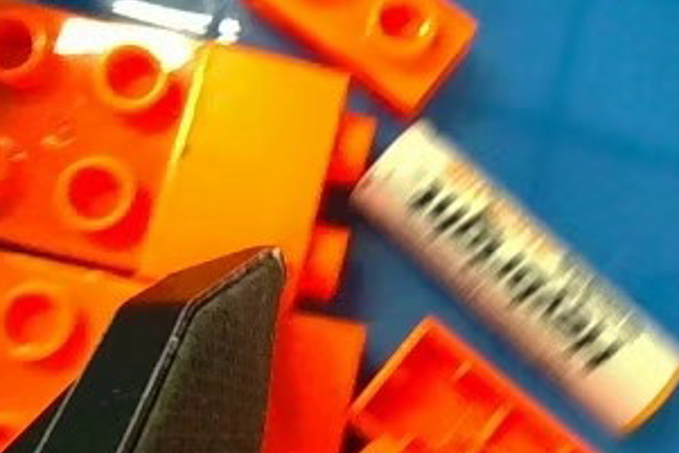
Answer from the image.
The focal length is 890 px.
- Which way would a fan aimed from the battery at (517, 273) at the orange bricks push the air, right or left as seen by the camera?
- Left
- Which side of the orange bricks, right or left as the camera sees it, would you poke so that it slides closer to the battery at (517, 273)?
- Left
- After a quarter turn clockwise of the image, which of the orange bricks or the battery at (517, 273) lies closer to the right edge?
- The orange bricks
- Pushing a blind up over this picture from the bottom, which disappears first: the battery at (517, 273) or the orange bricks?
- The battery
